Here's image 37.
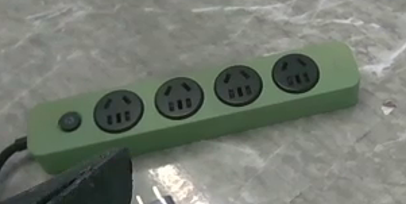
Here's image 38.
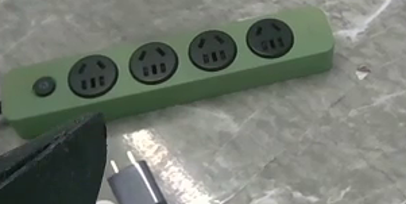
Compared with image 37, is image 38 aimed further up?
No.
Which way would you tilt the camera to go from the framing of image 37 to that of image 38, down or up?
Down.
